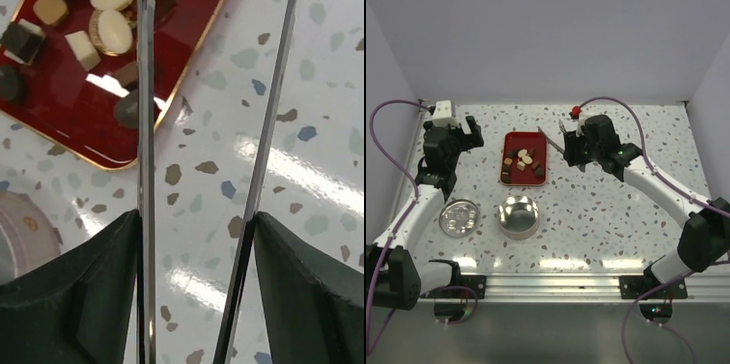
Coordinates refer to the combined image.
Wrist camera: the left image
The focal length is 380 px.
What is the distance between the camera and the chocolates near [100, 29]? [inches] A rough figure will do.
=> 13in
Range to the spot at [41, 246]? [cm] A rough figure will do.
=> 33cm
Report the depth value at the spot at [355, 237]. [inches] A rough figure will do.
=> 12in
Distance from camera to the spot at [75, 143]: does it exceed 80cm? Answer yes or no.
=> no
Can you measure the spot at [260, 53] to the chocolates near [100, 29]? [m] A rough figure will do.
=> 0.14m
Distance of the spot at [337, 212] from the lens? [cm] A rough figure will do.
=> 31cm
